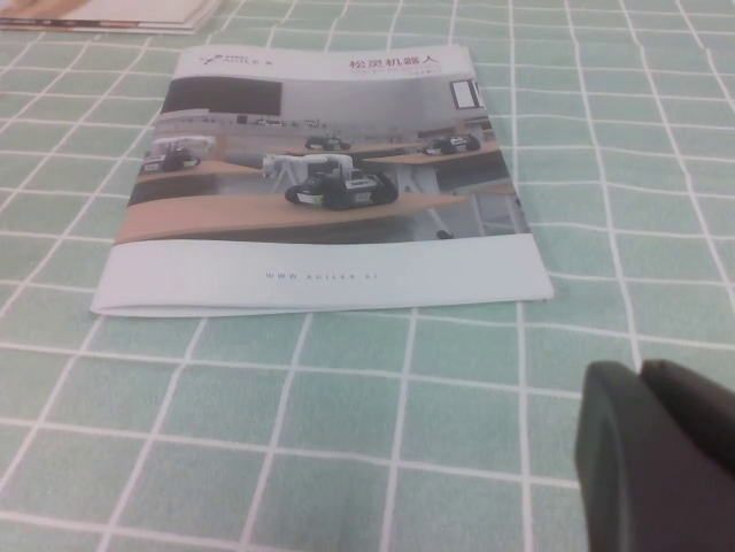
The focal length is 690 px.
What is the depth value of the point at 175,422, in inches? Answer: 10.6 in
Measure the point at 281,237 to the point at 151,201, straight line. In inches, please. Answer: 3.0 in
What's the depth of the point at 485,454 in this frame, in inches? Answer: 10.0 in
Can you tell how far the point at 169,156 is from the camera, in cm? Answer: 40.0 cm
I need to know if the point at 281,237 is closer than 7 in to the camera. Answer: nope
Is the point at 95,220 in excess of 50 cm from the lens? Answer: nope
